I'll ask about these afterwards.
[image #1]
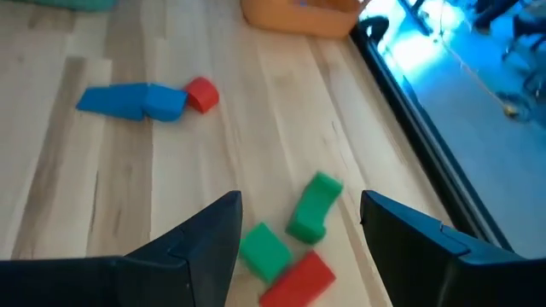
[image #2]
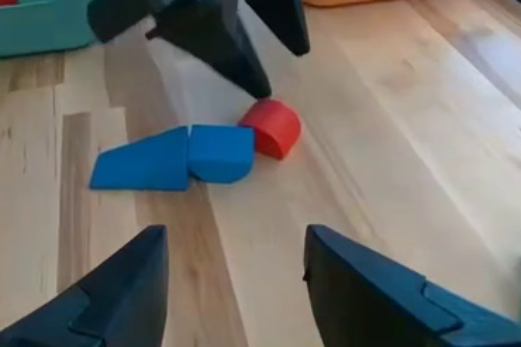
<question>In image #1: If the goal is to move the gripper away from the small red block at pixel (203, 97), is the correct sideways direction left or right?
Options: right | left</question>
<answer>right</answer>
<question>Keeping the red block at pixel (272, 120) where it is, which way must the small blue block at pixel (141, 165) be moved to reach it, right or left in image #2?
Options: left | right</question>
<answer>right</answer>
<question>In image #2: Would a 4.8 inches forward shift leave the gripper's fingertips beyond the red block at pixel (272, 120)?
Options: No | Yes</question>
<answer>No</answer>
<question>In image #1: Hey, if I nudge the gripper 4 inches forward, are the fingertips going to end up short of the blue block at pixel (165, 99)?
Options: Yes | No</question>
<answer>Yes</answer>
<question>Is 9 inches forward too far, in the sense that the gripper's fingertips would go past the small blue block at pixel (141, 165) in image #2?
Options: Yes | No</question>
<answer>Yes</answer>
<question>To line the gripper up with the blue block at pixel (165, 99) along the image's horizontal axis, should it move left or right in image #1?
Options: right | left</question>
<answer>left</answer>
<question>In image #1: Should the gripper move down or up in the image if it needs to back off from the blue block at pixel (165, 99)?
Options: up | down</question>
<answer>down</answer>
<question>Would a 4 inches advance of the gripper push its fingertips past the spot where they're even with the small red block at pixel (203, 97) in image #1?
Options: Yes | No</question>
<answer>No</answer>
